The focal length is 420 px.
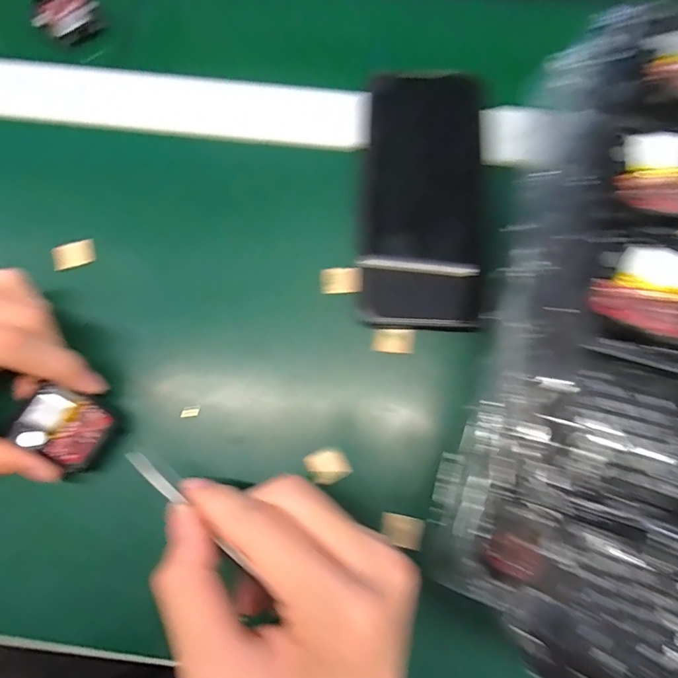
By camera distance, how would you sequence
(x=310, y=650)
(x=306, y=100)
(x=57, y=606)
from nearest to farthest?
(x=310, y=650) < (x=57, y=606) < (x=306, y=100)

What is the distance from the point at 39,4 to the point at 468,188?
320 millimetres

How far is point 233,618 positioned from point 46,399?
0.479ft

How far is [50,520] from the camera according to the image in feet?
0.74

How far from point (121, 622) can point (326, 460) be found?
136 millimetres

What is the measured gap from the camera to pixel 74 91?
294 millimetres

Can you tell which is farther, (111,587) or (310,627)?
(111,587)

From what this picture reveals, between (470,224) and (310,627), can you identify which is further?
(470,224)

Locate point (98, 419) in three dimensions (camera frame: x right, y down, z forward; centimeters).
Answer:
(-12.7, 4.3, 22.3)

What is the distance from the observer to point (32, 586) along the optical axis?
0.22 metres

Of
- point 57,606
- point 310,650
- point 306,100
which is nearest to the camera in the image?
point 310,650

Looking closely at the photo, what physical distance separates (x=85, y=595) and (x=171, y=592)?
0.10 m

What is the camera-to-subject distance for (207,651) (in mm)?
153

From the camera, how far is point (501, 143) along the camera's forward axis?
0.26m

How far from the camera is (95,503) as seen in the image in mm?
232

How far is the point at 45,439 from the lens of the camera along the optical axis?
0.22 metres

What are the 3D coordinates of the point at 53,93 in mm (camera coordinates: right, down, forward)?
(-201, -173, 298)

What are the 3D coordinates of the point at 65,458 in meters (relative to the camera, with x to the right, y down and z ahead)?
(-0.142, 0.062, 0.220)

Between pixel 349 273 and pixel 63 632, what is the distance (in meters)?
0.24

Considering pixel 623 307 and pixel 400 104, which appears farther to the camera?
pixel 400 104

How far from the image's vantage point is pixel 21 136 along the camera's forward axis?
27.5cm

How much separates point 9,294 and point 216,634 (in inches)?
7.26

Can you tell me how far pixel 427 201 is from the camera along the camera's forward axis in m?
0.25
